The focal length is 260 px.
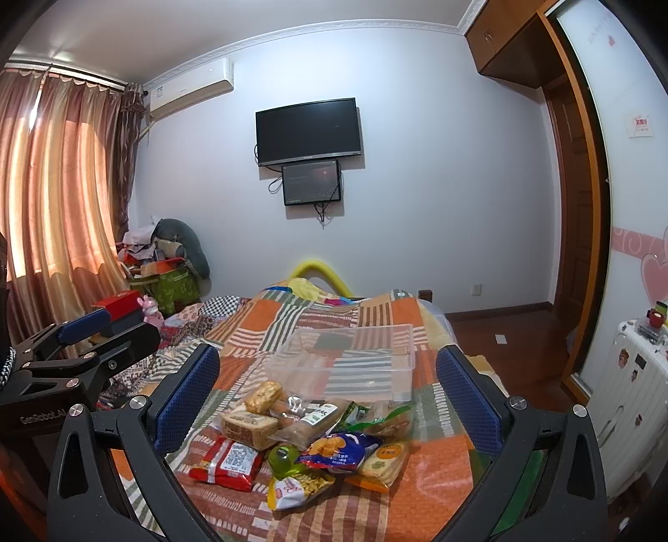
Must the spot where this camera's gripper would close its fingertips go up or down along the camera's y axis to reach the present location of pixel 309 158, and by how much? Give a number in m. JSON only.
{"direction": "up", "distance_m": 0.836}

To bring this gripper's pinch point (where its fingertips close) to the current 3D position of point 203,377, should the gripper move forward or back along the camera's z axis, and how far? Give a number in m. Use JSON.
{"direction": "back", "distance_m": 0.035}

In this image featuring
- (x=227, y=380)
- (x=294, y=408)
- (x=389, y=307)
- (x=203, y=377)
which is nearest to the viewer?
(x=203, y=377)

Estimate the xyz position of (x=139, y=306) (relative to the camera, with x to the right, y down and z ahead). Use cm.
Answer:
(-97.8, 15.3, 108.3)

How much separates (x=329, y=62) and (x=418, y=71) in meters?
0.67

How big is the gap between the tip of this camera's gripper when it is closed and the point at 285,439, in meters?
0.24

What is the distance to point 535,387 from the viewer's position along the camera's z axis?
37.98 inches

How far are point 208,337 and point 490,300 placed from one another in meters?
1.99

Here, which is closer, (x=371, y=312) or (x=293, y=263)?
(x=371, y=312)

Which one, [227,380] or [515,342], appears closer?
[227,380]

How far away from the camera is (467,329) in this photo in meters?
1.68

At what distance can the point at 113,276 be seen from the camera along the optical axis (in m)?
1.48

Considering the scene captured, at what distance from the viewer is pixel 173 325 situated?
114.8 cm

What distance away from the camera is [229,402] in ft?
1.47

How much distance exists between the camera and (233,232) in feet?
6.11

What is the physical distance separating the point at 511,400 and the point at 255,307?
985 mm

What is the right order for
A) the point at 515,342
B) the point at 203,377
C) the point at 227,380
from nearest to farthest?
the point at 203,377, the point at 227,380, the point at 515,342

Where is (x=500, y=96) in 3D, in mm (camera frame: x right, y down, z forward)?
(1398, -1454, 1330)

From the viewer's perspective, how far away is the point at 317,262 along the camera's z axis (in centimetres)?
184.0

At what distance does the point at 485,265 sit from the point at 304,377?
5.999ft

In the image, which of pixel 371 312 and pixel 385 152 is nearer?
pixel 371 312

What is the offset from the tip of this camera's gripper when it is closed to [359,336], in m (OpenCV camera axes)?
(0.067, 0.086, 0.398)

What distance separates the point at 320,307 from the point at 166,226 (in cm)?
153.2

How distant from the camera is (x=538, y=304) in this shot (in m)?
1.72

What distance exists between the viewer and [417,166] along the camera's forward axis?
5.239 feet

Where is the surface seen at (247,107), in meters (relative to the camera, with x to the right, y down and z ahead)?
(-0.607, -1.302, 1.596)

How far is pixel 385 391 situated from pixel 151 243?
2031mm
